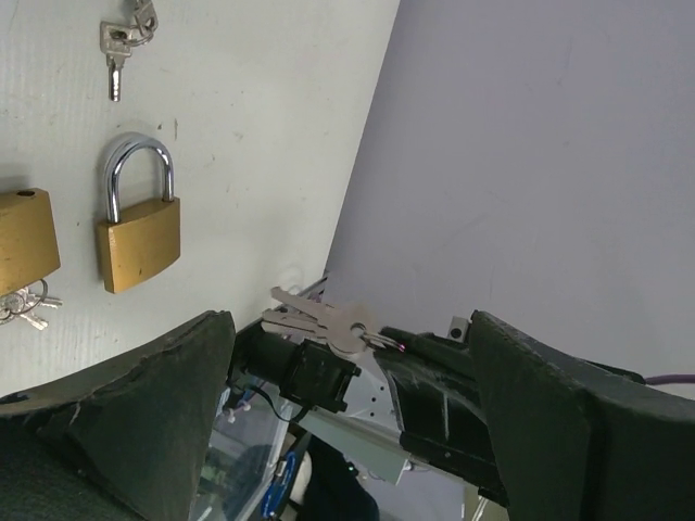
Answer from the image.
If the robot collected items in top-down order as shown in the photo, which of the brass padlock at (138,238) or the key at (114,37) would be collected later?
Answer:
The brass padlock
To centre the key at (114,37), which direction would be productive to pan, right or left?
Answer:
Left
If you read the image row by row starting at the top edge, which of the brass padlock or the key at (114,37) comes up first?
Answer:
The key
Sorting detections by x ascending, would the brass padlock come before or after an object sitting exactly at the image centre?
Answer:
Before
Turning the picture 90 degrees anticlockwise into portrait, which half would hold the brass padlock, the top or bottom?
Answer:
Bottom
